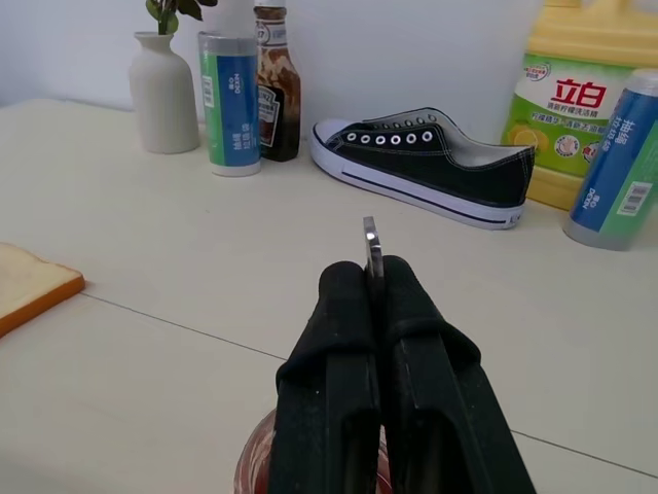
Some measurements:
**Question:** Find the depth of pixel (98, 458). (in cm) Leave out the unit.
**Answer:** 18.8

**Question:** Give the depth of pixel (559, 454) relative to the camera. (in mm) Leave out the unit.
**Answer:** 200

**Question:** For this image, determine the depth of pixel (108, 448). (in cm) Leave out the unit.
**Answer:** 19.2

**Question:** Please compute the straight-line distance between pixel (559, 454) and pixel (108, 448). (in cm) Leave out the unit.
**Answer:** 22.3

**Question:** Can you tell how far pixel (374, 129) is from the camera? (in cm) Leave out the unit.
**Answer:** 48.4

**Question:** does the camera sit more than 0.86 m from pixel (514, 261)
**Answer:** no

